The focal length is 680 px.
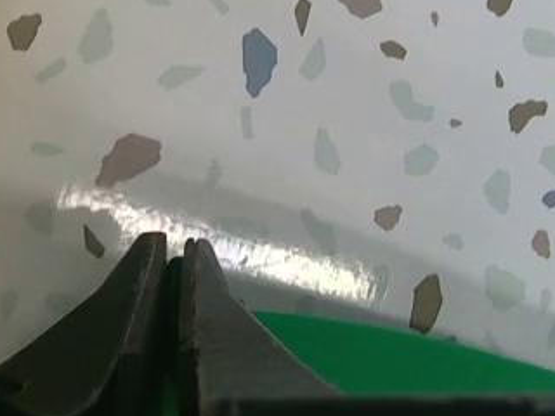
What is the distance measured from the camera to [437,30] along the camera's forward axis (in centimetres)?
24.2

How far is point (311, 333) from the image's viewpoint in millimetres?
223

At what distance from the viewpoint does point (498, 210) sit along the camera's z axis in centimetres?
25.5

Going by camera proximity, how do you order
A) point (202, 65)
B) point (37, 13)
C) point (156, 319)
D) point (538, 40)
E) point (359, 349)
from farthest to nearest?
point (538, 40)
point (359, 349)
point (202, 65)
point (37, 13)
point (156, 319)

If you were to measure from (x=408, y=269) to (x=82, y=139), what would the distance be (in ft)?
0.392

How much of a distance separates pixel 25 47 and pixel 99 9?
0.025 m

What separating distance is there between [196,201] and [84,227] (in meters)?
0.035

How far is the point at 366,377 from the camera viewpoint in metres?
0.231

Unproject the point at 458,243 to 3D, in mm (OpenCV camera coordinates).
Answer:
(64, 12, 249)

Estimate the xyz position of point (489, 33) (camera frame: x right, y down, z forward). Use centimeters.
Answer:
(7.8, -6.4, 25.1)

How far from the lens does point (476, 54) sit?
24.9 centimetres

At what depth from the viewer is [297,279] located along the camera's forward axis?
22.5 cm

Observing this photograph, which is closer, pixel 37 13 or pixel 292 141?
pixel 37 13

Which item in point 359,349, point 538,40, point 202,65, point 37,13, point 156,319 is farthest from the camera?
point 538,40

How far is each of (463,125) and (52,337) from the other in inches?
7.53

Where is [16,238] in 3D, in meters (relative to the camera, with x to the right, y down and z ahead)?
(-0.075, 0.009, 0.191)

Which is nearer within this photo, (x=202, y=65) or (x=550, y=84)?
(x=202, y=65)

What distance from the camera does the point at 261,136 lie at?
0.715 ft

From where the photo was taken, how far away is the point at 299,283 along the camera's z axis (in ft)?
0.740

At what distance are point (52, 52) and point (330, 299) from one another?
0.390 feet

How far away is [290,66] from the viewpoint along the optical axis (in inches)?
8.70

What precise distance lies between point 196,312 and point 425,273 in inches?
6.20

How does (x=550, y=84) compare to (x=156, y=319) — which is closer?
(x=156, y=319)
